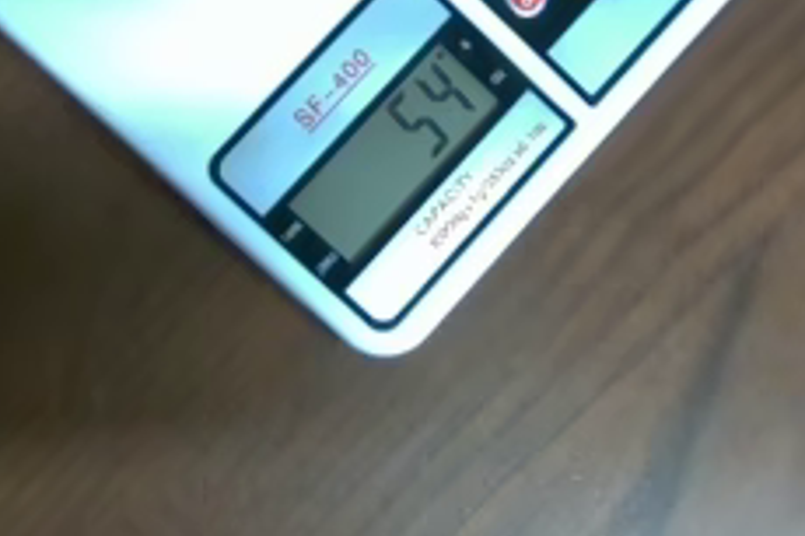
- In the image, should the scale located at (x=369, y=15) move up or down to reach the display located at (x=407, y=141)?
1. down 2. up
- 1
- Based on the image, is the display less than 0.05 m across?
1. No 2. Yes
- 2
